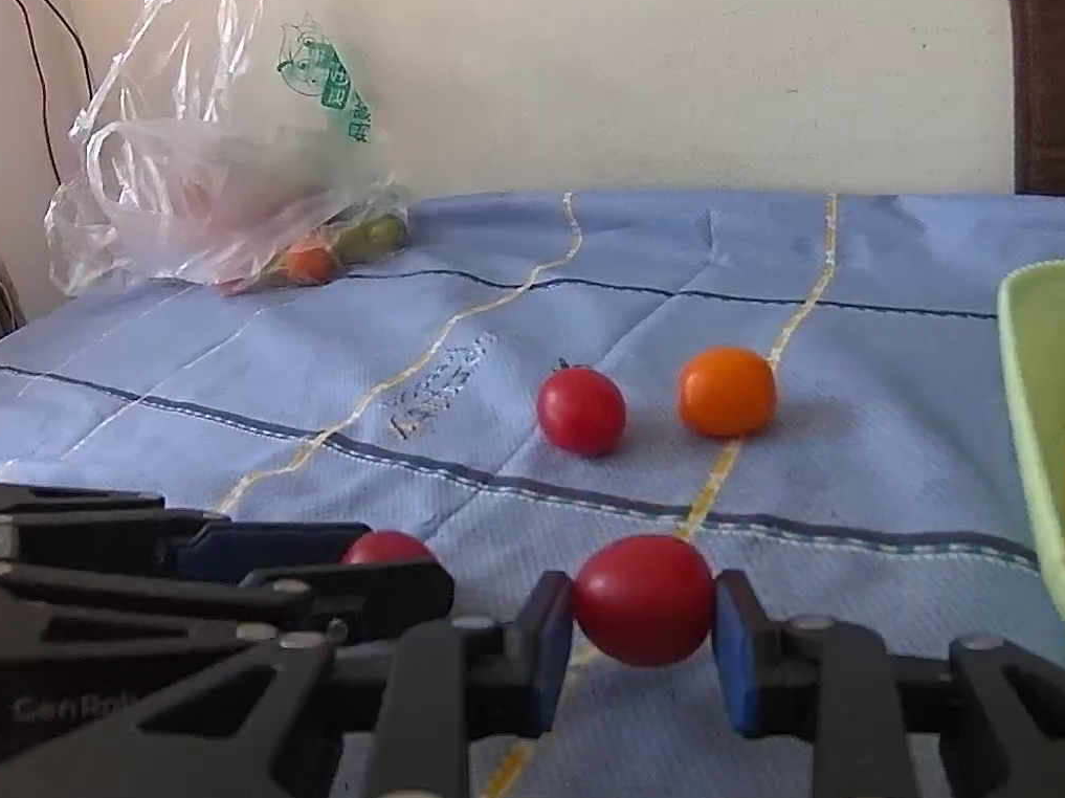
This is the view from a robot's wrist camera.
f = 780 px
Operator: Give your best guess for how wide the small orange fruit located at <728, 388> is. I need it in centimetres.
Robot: Around 3.2 cm, I'd say.
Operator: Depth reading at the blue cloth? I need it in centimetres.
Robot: 32.1 cm or so.
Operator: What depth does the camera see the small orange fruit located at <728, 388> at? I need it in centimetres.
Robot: Somewhere near 25.1 cm.
